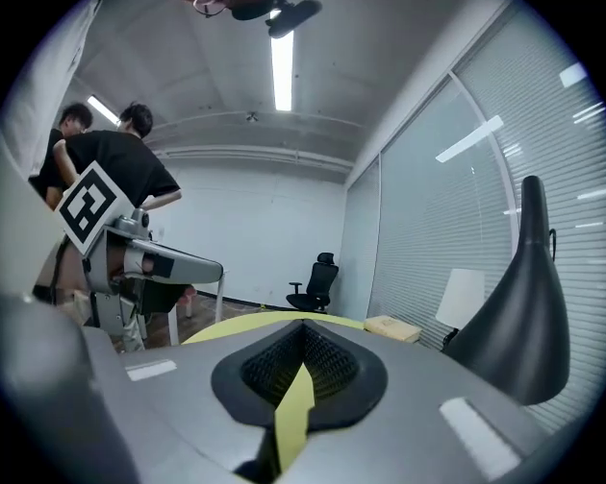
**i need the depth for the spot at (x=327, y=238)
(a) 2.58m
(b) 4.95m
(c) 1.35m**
a

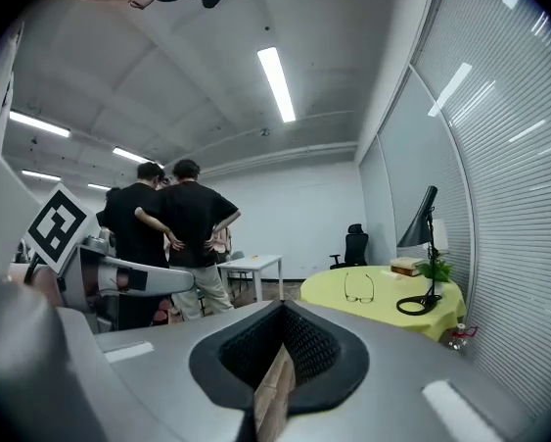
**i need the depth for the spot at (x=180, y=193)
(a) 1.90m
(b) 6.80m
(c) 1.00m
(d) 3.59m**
c

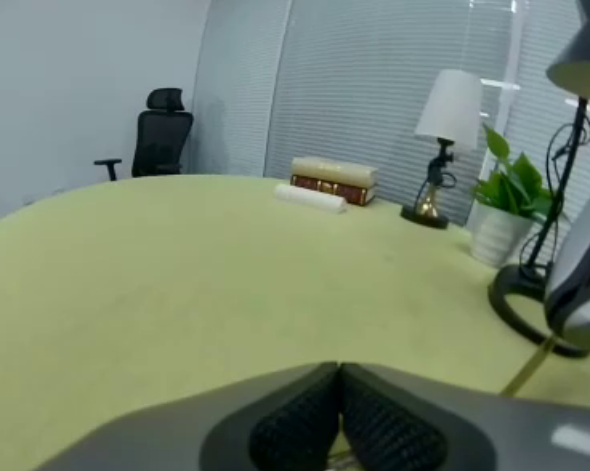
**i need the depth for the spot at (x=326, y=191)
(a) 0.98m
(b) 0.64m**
b

